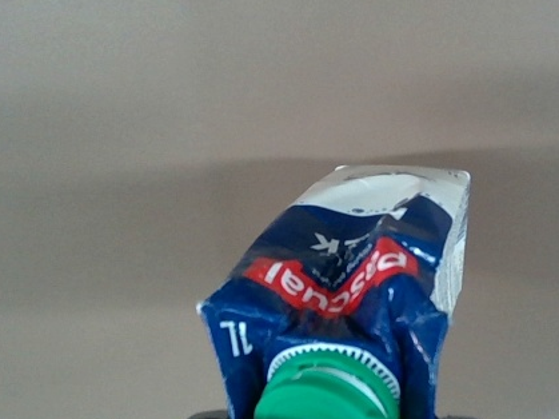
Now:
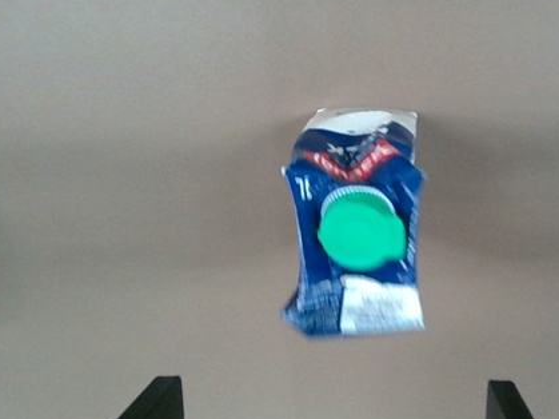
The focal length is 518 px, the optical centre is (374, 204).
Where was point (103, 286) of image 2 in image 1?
[14, 315]
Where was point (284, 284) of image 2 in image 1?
hidden
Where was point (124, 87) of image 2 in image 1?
[19, 88]
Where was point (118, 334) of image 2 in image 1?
[36, 366]
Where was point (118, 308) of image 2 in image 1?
[33, 339]
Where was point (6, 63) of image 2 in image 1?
out of view
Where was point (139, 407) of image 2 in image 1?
on the gripper
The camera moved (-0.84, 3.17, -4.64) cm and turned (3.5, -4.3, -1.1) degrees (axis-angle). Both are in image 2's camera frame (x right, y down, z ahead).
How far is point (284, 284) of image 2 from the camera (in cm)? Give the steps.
Match in image 1: hidden, so can't triangulate
Depth by eye ≈ 43.3 cm
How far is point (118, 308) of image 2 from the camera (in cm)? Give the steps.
Match in image 1: (33, 339)
Lens distortion: small
Corrected for the turn = (33, 339) rotated by (-3.5, 4.3, 1.1) degrees = (78, 360)
Parallax in y = 360 - 308 = 52 px
Pixels from centre = 360 - 204 = 156 px
Depth = (focal length · move down - pixels from centre · move ahead) / parallax = (518 · 3.17 - 156 · (-4.64)) / 52 = (1642.06 - (-723.84)) / 52 = 2365.9 / 52 = 45.5 cm
